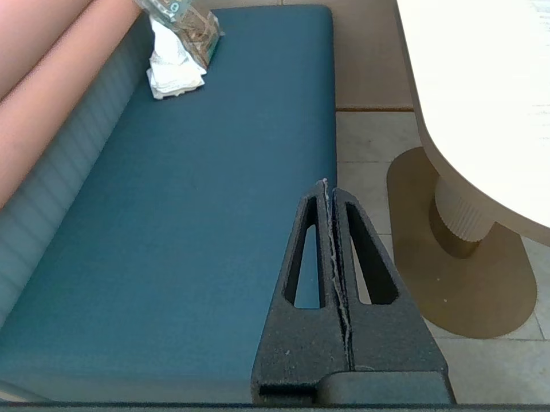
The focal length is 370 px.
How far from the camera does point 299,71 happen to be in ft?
3.191

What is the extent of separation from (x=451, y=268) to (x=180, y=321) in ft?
2.777

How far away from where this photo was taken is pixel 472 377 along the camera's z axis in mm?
913

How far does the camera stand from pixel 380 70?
1489mm

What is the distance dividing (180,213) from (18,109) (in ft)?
0.967

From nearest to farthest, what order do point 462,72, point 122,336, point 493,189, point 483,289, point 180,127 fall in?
point 493,189 < point 462,72 < point 122,336 < point 180,127 < point 483,289

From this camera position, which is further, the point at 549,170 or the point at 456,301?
the point at 456,301

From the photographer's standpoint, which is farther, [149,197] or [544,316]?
[544,316]

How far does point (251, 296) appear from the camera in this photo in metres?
0.572

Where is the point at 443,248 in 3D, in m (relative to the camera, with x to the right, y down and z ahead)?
(0.520, 0.131, 1.129)

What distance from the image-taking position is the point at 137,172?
0.780 m

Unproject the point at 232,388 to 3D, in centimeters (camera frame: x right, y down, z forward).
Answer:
(-5.8, 25.3, 51.8)

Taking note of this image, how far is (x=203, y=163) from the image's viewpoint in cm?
77.6

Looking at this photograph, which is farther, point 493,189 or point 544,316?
point 544,316

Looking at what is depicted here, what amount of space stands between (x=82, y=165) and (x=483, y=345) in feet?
3.493

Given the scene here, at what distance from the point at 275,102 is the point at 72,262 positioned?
1.785ft

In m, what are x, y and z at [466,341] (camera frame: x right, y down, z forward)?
(0.512, 0.363, 0.968)

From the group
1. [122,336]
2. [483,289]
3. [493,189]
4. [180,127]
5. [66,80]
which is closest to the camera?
[493,189]

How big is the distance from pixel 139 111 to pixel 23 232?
15.57 inches

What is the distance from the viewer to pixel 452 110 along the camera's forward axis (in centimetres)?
37.5

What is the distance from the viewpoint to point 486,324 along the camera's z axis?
0.975 metres

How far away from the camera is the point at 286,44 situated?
3.528 ft

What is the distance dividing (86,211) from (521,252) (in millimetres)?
1170
